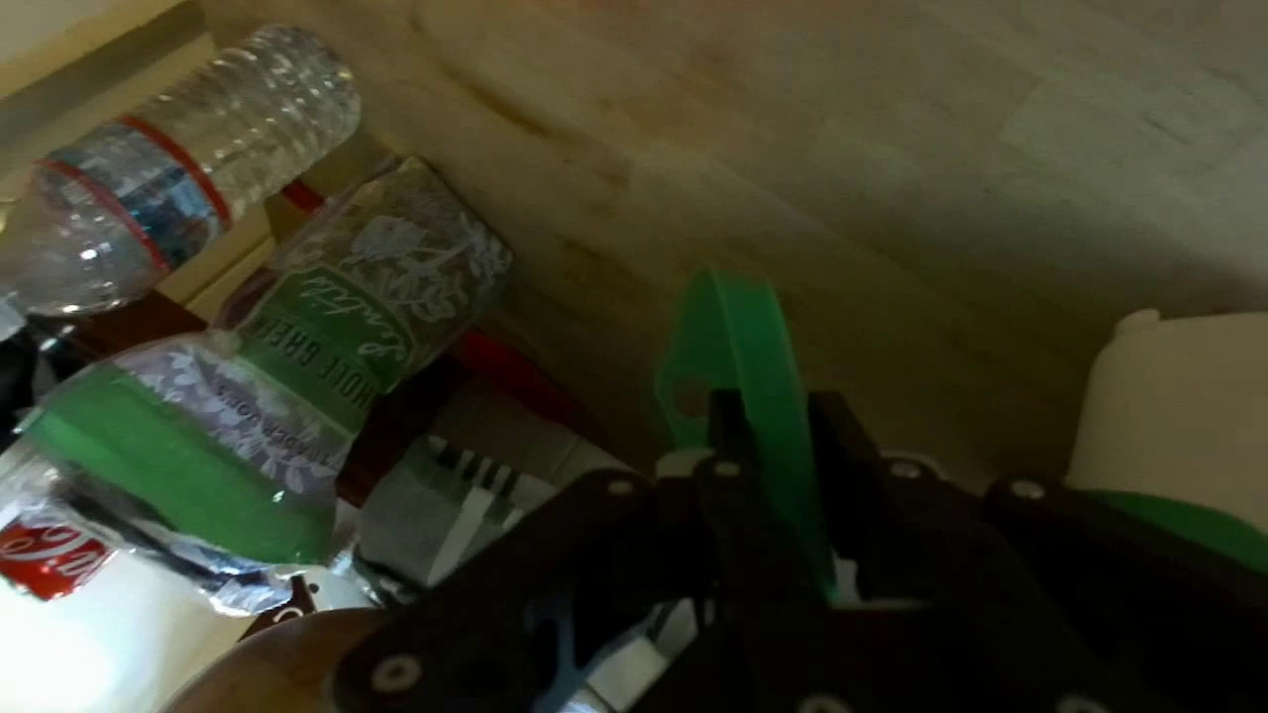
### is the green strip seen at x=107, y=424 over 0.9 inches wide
yes

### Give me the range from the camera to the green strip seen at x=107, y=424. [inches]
I'd estimate 11.8 inches.

